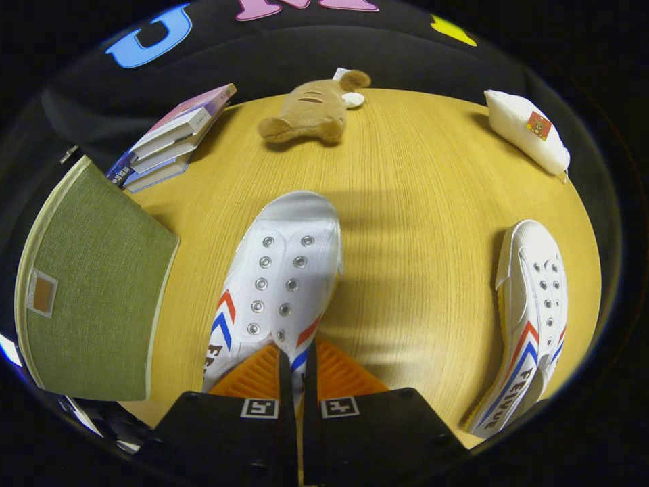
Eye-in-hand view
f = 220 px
the brown plush toy at 307,112 z distance from camera	0.25m
pixel 457,167 z-depth	0.24m
camera-to-pixel 405,227 distance	0.20m
depth difference (pixel 150,113 farther than the wooden table at 416,203)	0.24m
sensor-to-white canvas shoe at 283,270 distance	0.14m
camera depth of pixel 161,185	0.33m
